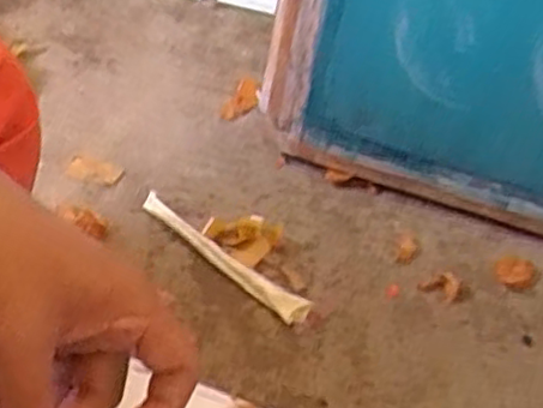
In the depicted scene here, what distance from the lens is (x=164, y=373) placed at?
33.2cm

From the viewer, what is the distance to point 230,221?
2.045 feet

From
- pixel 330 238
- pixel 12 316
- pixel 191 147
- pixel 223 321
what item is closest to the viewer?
pixel 12 316

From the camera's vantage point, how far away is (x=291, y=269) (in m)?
0.605

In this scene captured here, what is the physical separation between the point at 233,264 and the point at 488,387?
0.201 m

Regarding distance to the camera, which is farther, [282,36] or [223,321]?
[282,36]

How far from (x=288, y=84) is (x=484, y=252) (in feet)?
0.694

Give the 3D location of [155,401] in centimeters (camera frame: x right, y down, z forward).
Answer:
(-5.1, 8.6, 33.4)

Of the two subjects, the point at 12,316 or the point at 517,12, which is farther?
the point at 517,12

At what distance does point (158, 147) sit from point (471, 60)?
278mm

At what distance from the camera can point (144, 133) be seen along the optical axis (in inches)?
28.13

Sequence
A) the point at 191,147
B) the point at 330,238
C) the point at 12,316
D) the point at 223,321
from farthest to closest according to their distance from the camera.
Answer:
the point at 191,147, the point at 330,238, the point at 223,321, the point at 12,316

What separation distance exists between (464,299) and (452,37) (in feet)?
0.657

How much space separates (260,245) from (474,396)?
19.1 centimetres

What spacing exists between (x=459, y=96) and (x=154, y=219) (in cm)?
26.3

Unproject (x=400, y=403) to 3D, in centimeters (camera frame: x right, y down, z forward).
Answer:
(8.7, 13.4, 52.4)

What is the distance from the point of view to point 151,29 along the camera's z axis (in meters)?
0.833

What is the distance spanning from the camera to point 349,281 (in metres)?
0.597

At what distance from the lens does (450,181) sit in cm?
64.0

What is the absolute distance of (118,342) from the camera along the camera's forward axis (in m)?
0.328

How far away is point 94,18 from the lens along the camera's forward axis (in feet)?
2.779

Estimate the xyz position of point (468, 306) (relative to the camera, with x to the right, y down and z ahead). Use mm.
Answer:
(146, 76, 585)

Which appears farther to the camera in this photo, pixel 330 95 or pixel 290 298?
pixel 330 95
